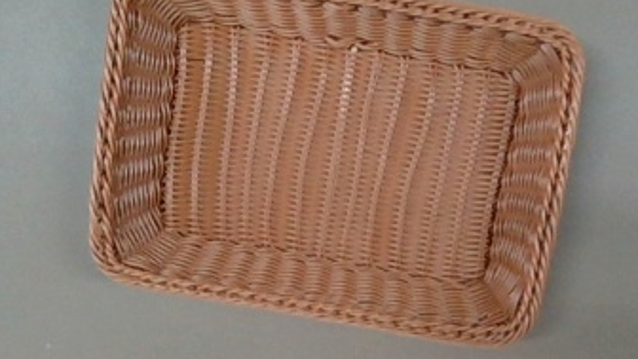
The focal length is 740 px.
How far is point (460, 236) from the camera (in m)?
0.607
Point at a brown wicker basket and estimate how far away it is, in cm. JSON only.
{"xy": [133, 126], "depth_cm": 56.2}
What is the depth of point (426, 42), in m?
0.562
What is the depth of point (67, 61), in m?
0.590
